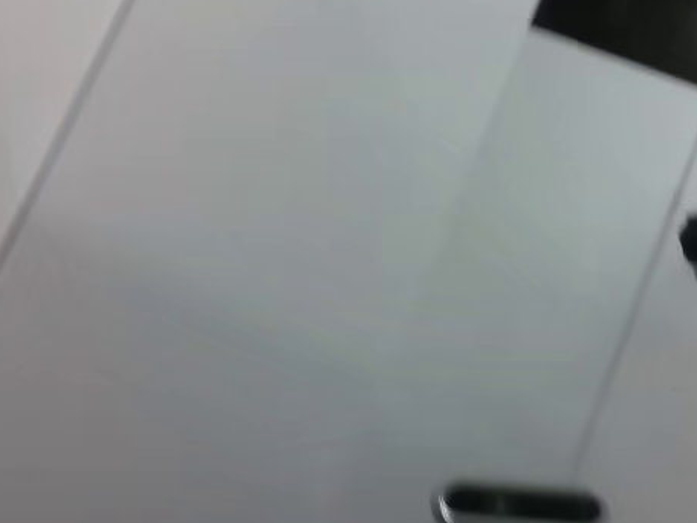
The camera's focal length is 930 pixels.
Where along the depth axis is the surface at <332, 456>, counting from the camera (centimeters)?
91.6
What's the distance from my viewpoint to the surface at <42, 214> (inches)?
34.9
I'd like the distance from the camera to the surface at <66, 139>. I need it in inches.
35.5
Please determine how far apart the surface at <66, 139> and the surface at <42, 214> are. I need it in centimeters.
7.6
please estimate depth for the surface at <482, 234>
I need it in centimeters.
100.0
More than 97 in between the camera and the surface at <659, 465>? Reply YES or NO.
NO.
